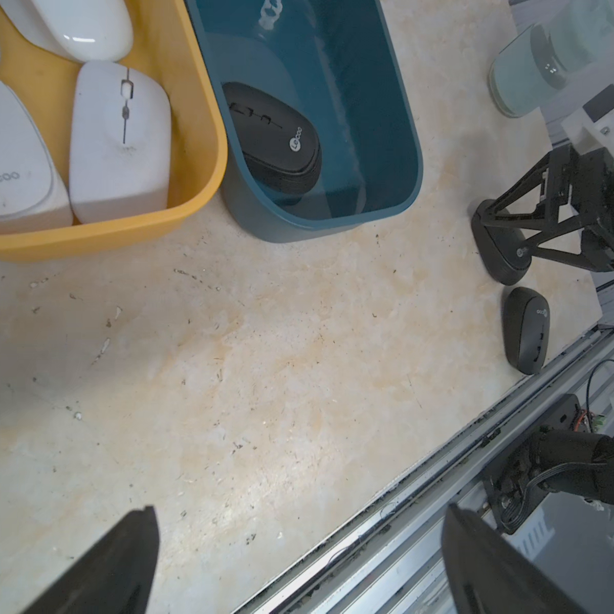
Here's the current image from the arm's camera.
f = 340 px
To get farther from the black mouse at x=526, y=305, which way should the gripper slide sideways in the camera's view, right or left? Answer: Left
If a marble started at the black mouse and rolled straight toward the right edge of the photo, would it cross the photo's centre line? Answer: No
